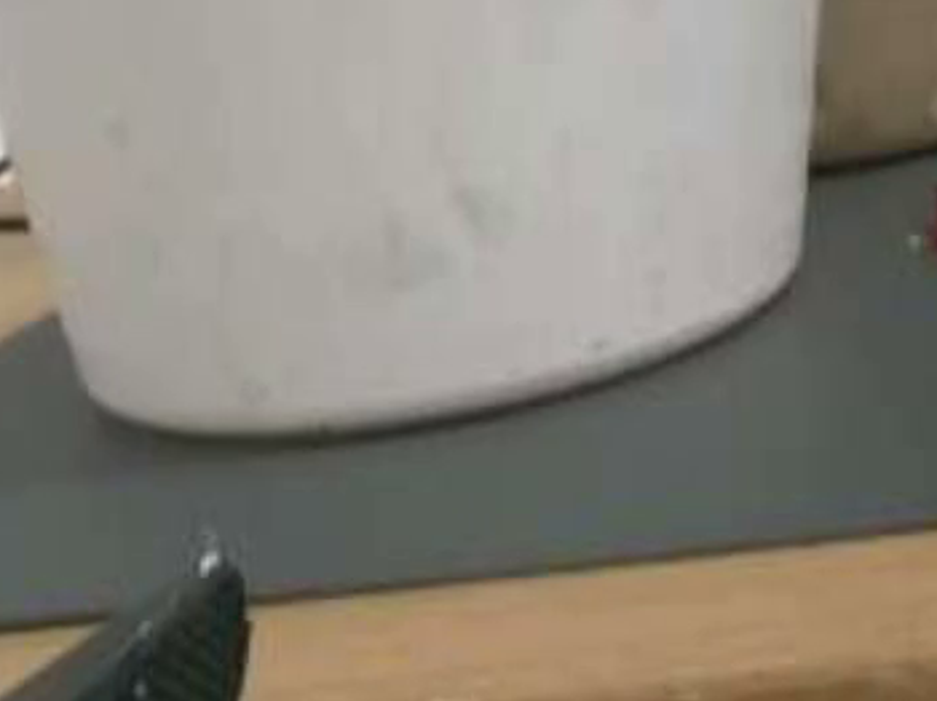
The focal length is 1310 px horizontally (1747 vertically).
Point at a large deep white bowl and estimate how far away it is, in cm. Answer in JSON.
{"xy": [397, 111], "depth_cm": 25.0}
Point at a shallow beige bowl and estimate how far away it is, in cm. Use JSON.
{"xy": [935, 17], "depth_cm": 46.0}
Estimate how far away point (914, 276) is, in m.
0.33
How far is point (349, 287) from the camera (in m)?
0.26
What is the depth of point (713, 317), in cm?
29.7
